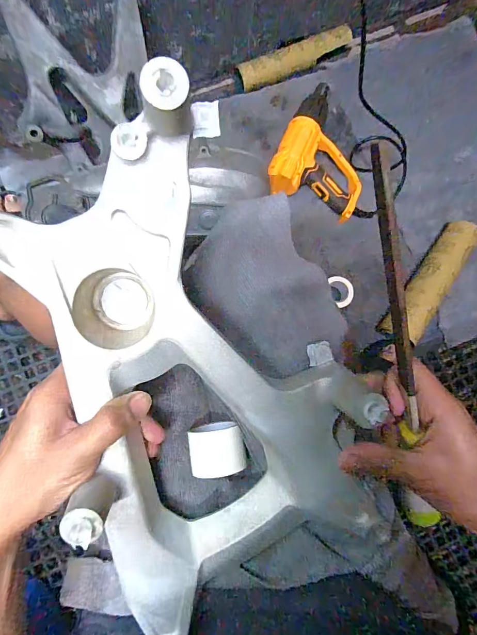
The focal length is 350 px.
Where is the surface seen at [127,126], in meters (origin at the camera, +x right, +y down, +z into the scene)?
(-0.065, -0.112, 0.205)

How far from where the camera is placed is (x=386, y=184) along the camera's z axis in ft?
2.395

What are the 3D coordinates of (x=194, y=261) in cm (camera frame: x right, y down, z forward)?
(-4.0, -5.1, 31.8)

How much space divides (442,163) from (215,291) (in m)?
0.769

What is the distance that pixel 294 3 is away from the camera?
0.738 metres

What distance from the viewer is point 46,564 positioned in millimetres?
295

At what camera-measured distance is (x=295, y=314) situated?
11.54 inches

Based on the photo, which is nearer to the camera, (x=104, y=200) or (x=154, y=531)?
(x=104, y=200)

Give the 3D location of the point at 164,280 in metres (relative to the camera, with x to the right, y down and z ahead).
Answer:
(-0.049, -0.025, 0.230)

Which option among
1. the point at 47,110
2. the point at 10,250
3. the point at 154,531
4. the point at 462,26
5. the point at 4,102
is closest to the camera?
the point at 10,250

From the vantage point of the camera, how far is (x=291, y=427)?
264mm

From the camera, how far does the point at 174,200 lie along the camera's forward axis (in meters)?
0.222

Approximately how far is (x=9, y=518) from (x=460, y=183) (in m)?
0.945

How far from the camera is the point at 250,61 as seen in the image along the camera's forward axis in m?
0.767

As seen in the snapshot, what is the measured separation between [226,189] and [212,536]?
0.480 meters

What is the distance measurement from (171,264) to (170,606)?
0.266m

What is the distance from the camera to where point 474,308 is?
72.6cm

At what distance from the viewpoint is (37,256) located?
22.0cm

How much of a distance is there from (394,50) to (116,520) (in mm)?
1106

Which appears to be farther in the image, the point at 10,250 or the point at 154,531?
the point at 154,531

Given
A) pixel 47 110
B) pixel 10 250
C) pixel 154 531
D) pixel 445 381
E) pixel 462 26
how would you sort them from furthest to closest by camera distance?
pixel 462 26 → pixel 445 381 → pixel 47 110 → pixel 154 531 → pixel 10 250

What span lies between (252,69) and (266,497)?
852 mm
